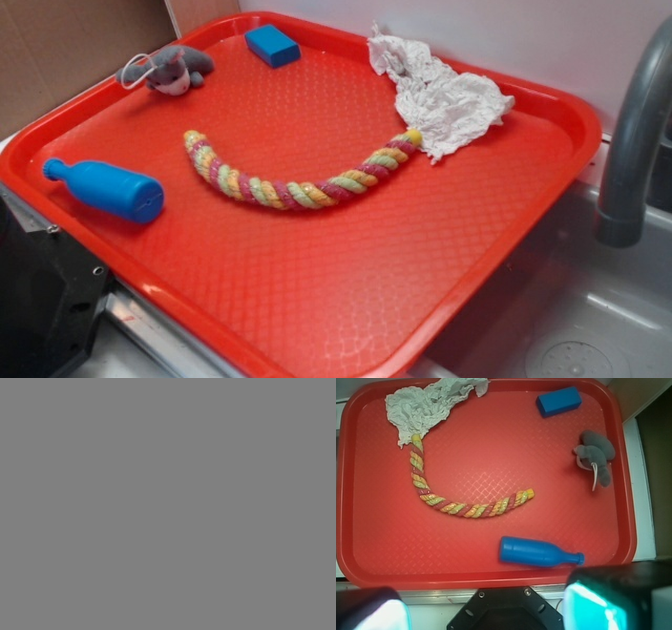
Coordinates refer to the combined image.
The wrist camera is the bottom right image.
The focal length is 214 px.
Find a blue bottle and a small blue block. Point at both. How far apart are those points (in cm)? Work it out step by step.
Blue bottle: pixel (538, 553), depth ≈ 27.0 cm
Small blue block: pixel (557, 400), depth ≈ 31.3 cm
Difference in the image plane ≈ 22.7 cm
Depth difference = 31.3 - 27.0 = 4.3 cm
Distance = √(difference in the image plane² + depth difference²) = √(22.7² + 4.3²) = 23.1 cm
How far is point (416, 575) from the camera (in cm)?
28.7
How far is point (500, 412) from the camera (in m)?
0.32
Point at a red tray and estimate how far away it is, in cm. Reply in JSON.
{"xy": [486, 572], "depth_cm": 28.9}
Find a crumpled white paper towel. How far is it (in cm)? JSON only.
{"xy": [424, 402], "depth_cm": 30.3}
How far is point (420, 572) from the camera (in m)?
0.29
